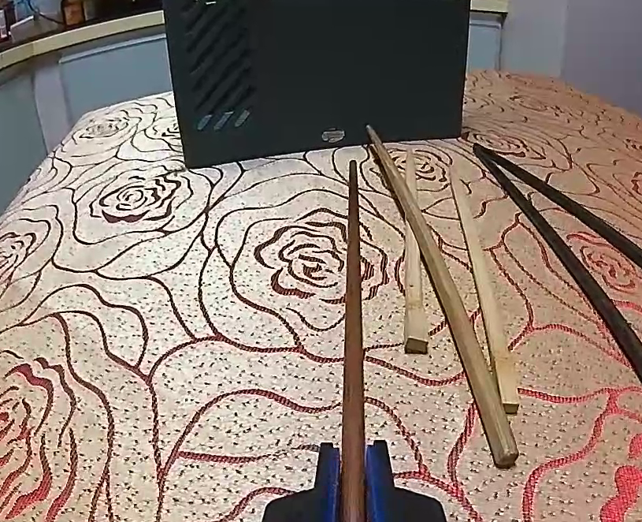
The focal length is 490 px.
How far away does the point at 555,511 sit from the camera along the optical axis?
10.6cm

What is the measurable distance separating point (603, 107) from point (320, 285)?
50.1cm

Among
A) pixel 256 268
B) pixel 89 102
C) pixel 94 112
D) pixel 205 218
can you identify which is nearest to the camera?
pixel 256 268

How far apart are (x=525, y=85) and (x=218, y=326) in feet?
1.833

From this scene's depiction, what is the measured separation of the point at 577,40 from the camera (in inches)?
34.56

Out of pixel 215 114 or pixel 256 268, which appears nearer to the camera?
pixel 256 268

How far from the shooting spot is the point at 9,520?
0.108 metres

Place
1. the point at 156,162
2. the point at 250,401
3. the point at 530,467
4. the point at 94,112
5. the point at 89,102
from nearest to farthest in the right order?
the point at 530,467, the point at 250,401, the point at 156,162, the point at 94,112, the point at 89,102

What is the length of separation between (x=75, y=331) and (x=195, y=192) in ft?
0.429

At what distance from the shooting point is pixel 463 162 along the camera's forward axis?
31.7 cm

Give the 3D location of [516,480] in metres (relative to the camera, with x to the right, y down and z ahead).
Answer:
(0.054, 0.059, 0.116)

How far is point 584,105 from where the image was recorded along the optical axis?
49.9 centimetres

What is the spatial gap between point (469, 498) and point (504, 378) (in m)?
0.045

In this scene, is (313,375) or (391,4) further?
(391,4)

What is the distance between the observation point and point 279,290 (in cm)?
19.7

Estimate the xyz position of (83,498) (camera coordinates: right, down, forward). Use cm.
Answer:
(-7.1, 6.6, 11.7)

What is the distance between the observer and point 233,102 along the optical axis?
30.8cm

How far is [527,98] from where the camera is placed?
1.639 ft

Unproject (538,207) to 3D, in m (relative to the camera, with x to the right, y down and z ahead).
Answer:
(0.123, -0.034, 0.258)

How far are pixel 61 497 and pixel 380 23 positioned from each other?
0.314 m

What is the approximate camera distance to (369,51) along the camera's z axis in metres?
0.309

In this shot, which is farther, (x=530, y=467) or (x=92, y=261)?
(x=92, y=261)

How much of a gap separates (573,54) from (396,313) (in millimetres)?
1007
